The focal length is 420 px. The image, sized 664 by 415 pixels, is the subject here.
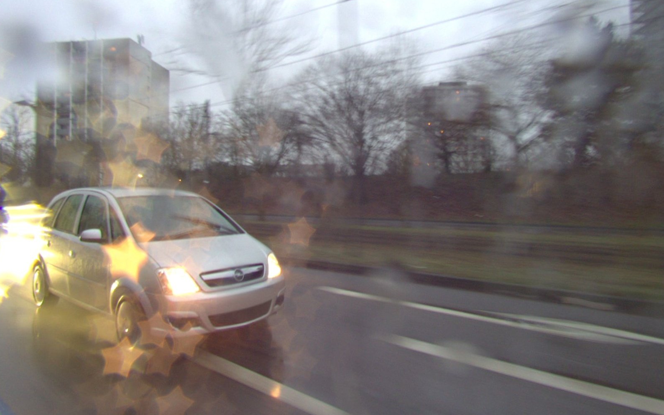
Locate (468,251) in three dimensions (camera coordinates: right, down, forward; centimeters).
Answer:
(309, 97, 962)

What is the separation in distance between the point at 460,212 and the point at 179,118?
3538 cm

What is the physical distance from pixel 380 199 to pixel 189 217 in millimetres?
31043

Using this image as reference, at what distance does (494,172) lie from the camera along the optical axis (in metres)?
34.9

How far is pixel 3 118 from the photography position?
22947 millimetres

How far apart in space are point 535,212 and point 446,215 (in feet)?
18.7

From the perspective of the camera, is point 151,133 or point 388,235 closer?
point 388,235

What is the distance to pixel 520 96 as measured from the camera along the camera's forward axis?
76.0 feet

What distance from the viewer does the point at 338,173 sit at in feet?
153

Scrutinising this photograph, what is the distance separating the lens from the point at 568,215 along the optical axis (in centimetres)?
2602

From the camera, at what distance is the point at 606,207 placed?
2589 cm

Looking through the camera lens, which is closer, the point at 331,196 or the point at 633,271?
the point at 633,271

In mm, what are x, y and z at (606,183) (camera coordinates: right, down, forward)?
(18313, -1584, 28477)

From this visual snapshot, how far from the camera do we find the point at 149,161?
57907 millimetres

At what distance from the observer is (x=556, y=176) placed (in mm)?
31202

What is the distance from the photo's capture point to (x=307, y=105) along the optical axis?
3460 centimetres

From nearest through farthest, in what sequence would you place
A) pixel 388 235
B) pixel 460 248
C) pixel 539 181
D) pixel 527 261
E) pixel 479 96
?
pixel 527 261, pixel 460 248, pixel 388 235, pixel 479 96, pixel 539 181

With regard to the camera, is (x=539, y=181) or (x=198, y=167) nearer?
(x=539, y=181)

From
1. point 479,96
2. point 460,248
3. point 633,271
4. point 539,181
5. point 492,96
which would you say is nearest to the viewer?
point 633,271

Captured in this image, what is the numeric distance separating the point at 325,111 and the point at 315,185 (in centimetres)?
1024

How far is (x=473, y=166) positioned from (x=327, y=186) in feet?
48.2

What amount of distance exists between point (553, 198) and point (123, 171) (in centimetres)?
5218

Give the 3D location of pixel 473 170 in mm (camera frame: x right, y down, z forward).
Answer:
(13959, -3593, 41686)
